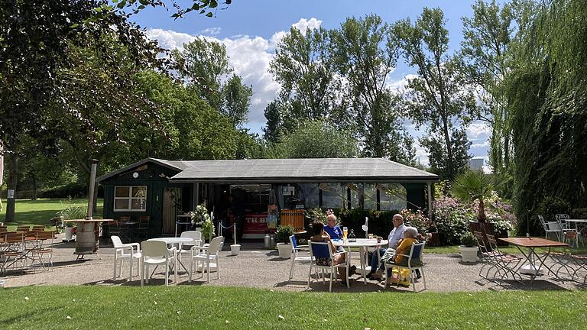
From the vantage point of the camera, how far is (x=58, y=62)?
4.67m

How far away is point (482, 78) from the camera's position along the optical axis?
31984mm

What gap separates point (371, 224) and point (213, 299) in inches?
377

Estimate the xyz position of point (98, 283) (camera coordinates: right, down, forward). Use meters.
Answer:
(-3.88, 2.36, 8.07)

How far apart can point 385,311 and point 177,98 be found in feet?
83.2

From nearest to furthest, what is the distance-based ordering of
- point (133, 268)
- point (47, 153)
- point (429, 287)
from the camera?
point (47, 153), point (429, 287), point (133, 268)

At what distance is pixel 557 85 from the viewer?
11.2 m

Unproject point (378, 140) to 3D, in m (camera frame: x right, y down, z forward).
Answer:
(7.69, -2.24, 36.69)

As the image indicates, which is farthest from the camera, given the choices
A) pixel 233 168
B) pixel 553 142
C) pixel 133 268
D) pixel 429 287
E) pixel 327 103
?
pixel 327 103

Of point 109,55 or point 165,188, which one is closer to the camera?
point 109,55

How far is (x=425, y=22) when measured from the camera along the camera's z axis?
111 feet

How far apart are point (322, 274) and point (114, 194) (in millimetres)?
11765

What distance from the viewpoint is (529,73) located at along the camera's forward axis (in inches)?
568

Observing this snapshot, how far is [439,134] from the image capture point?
3550 centimetres

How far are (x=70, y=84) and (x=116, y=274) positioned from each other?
4.59m

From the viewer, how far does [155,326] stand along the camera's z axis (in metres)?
4.86

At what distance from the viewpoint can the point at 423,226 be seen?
12.8m

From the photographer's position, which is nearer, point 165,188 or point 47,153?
point 47,153

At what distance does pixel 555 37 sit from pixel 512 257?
5654mm

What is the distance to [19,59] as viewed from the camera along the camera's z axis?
4.35m

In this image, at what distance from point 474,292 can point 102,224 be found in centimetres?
1507

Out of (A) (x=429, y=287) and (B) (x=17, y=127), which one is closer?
(B) (x=17, y=127)

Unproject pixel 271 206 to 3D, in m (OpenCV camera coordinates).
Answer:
(-0.86, 1.64, 15.96)
